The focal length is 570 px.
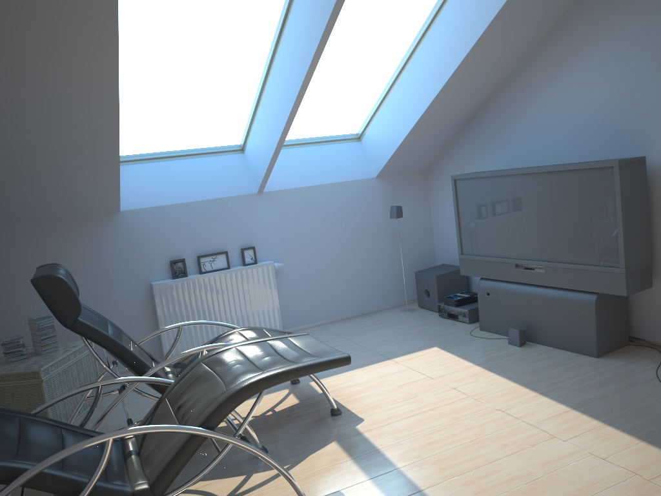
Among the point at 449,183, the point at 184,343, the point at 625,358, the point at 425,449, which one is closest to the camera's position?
the point at 425,449

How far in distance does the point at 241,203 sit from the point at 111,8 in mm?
2755

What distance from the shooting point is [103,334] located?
10.7 ft

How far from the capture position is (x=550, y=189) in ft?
14.6

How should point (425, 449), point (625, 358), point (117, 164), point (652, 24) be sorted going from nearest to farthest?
1. point (425, 449)
2. point (652, 24)
3. point (625, 358)
4. point (117, 164)

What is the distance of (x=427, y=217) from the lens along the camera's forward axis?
22.0 ft

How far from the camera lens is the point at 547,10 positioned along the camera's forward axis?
4.47m

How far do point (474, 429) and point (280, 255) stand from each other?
3.08 metres

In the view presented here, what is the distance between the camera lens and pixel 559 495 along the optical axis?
2651 mm

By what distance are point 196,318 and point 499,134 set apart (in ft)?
11.2

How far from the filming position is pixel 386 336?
5.47 m

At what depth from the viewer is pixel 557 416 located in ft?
11.2

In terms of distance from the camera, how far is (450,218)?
639cm

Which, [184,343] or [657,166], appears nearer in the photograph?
[657,166]

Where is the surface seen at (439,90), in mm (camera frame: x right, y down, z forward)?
(968, -1399, 5094)

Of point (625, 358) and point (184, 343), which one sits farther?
point (184, 343)

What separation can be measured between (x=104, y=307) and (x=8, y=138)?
1.90 metres

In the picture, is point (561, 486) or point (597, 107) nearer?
point (561, 486)

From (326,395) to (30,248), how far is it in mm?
3015

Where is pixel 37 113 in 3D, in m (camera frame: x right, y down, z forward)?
(-1.92, -0.88, 3.75)

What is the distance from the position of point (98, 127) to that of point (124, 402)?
1.92 m

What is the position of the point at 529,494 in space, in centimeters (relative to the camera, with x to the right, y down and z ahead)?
(93, 115, 268)

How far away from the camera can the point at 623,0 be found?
13.5ft
